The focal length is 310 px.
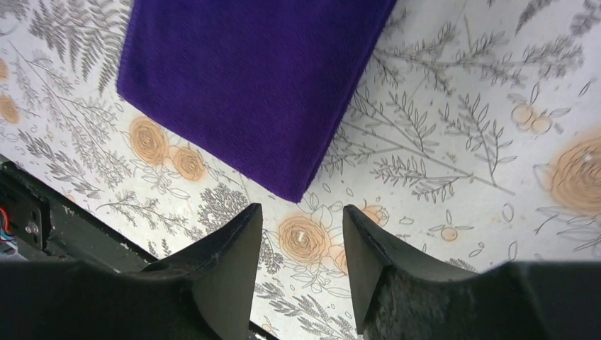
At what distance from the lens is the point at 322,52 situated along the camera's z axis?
168 mm

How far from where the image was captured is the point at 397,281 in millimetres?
62

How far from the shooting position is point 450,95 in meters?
0.161

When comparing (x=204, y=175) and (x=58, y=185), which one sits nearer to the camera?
(x=204, y=175)

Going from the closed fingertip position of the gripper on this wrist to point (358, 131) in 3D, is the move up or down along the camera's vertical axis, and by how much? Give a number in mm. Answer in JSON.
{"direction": "up", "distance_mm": 43}

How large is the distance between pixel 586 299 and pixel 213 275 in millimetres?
65

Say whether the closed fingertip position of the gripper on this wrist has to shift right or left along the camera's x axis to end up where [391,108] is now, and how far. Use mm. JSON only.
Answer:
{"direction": "right", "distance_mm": 51}

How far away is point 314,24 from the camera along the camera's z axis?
16.5 cm

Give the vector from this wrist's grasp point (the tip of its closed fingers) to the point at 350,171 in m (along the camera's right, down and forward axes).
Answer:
(0.031, -0.019, 0.045)

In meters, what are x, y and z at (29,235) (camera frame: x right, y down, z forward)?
(-0.312, 0.070, 0.346)

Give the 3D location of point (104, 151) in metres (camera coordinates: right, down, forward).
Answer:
(-0.176, -0.019, 0.270)

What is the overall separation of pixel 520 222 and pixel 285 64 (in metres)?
0.160

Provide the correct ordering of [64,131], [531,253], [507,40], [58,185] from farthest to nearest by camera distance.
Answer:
[58,185] > [64,131] > [531,253] > [507,40]

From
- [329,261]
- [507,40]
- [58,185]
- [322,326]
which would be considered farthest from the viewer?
[58,185]

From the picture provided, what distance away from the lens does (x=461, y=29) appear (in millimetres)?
150

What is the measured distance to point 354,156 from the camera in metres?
0.191

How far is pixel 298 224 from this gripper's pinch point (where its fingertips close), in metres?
0.075

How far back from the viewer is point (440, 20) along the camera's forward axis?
0.498 ft

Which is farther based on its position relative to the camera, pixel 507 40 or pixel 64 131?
pixel 64 131

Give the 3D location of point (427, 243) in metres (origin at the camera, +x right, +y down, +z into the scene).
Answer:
(0.078, 0.044, 0.193)

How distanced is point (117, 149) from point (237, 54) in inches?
6.01

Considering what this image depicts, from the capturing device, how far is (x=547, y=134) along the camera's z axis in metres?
0.152

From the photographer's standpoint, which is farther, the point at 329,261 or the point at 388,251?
the point at 329,261

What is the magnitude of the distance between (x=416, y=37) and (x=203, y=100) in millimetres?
134

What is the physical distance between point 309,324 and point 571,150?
21.1cm

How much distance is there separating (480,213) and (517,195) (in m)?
0.021

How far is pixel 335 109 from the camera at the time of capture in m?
0.176
